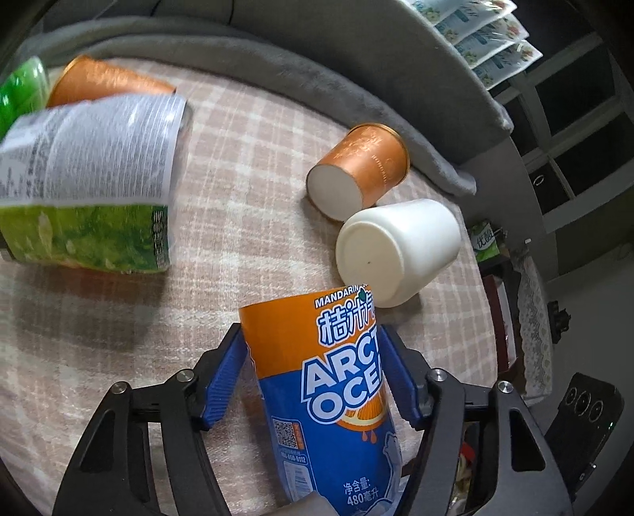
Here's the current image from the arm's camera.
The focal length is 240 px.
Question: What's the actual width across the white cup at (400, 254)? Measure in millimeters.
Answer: roughly 66 mm

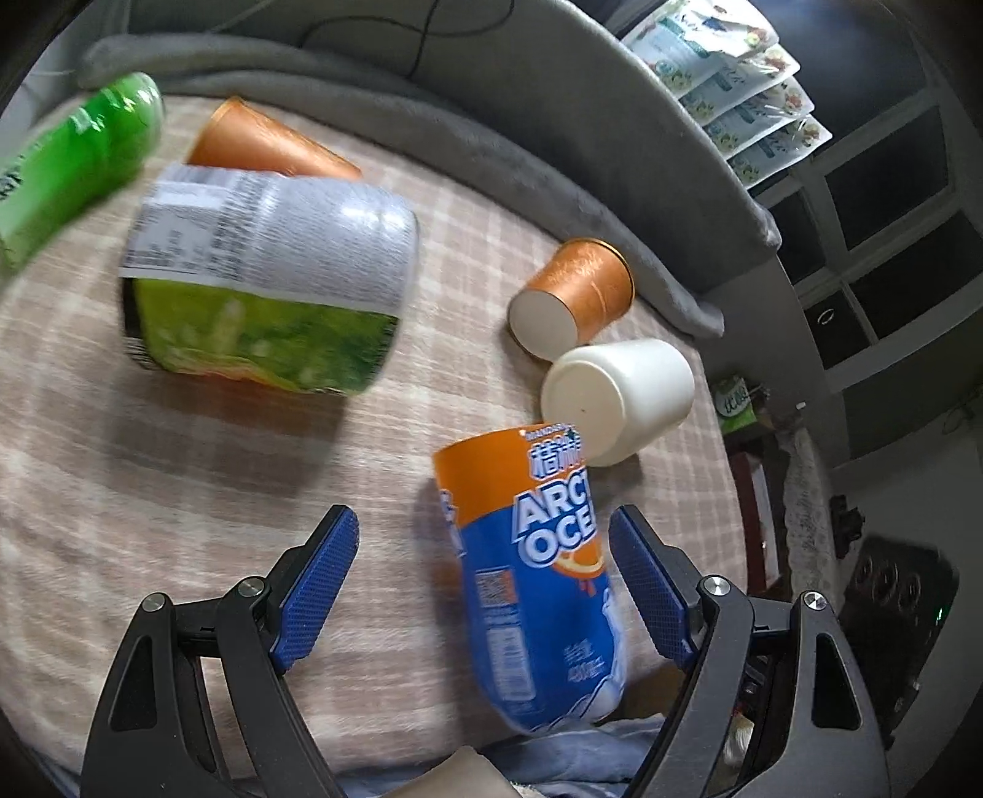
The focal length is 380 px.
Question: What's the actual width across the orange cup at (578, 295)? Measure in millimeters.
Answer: roughly 56 mm

